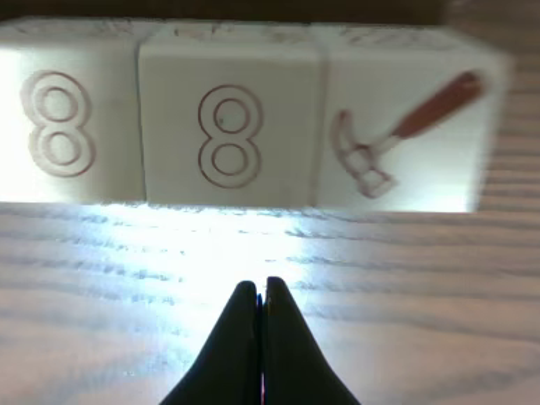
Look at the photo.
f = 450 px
Could you tell me how far to the left or right the hammer is from the fingers?
Answer: 1.8 cm right
wrist view, how much up or down to line the jaws with the hammer?
Answer: 3.8 cm up
